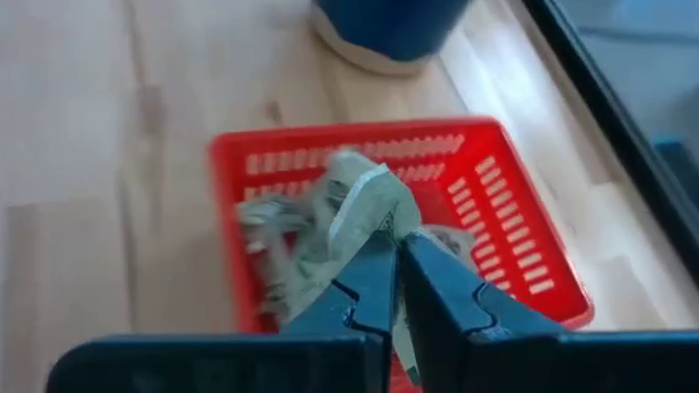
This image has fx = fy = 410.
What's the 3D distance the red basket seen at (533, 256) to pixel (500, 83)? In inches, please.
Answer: approx. 6.9 inches
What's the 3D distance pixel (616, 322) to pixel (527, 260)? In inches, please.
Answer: approx. 4.0 inches
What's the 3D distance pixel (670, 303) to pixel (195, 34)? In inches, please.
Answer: approx. 14.3 inches
